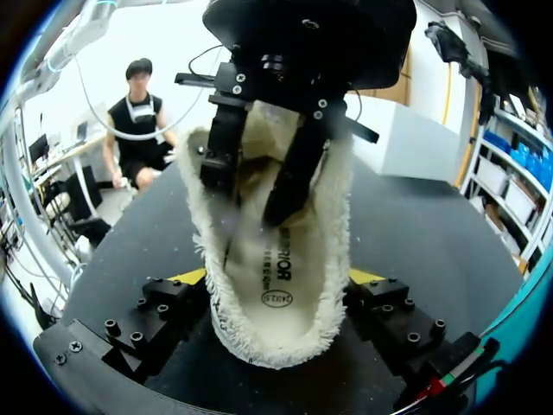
> Which of pixel x=267, y=339 and pixel x=181, y=258 is at the front, depth-wise?
1. pixel x=181, y=258
2. pixel x=267, y=339
2
> Which is at less depth: pixel x=228, y=204 or pixel x=136, y=232?
1. pixel x=136, y=232
2. pixel x=228, y=204
2
> Depth comparison between pixel x=360, y=276 and pixel x=148, y=176: which is farther?
1. pixel x=360, y=276
2. pixel x=148, y=176
2
> Could you estimate how far pixel x=216, y=165 is from the camera?
1. 0.056 m
2. 0.109 m
2
> how far is it pixel x=228, y=204 to pixel x=181, y=258
1. 0.068 m
2. 0.123 m
1
